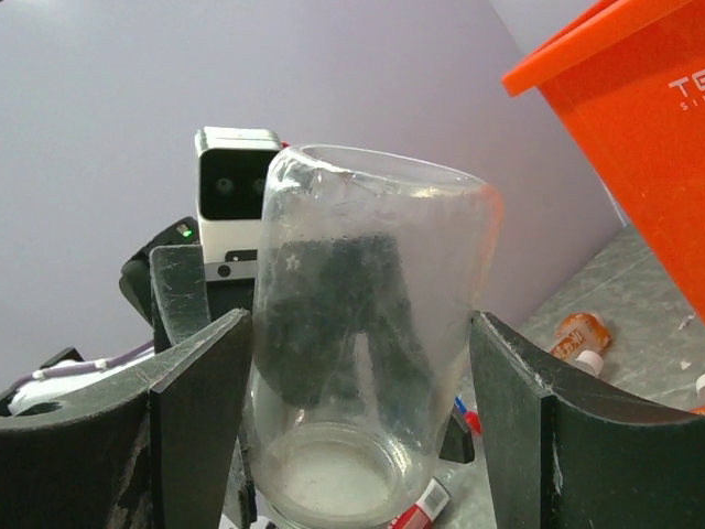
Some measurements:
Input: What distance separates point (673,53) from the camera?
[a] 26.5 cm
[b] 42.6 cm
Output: a
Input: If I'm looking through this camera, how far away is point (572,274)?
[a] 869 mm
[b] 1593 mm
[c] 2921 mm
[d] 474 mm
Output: a
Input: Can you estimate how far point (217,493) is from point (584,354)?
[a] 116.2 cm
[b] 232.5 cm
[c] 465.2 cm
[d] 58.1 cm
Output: d
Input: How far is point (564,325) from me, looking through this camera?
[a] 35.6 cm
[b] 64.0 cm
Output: b
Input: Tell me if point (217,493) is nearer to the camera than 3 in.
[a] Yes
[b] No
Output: b
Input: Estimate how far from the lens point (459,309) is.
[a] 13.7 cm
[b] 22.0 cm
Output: a
